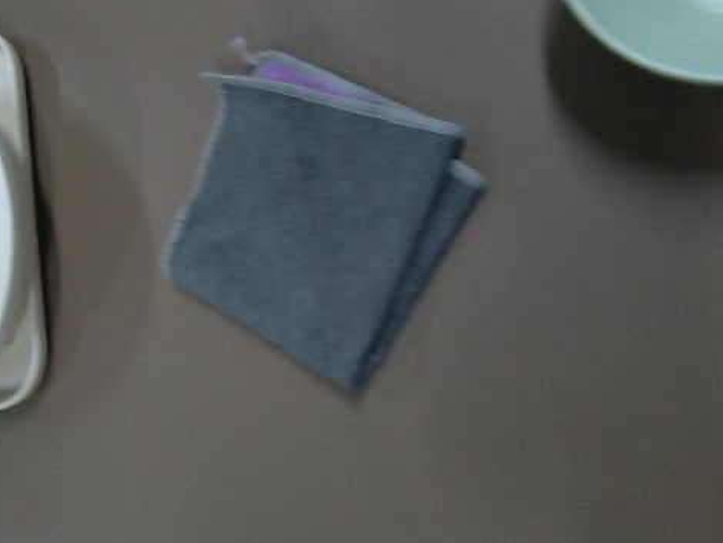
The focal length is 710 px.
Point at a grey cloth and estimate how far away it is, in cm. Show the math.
Location: (334, 195)
Opposite edges: (236, 319), (369, 92)
Size in the image = √((369 − 236)² + (319 − 92)²) = 263 px
Physical size ≈ 12.4 cm
Distance from the camera = focal length × physical size / size in the image = 710 × 12.4 / 263 = 33.5 cm
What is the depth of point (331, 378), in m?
0.328
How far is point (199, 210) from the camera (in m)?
0.348
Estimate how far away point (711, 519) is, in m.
0.283
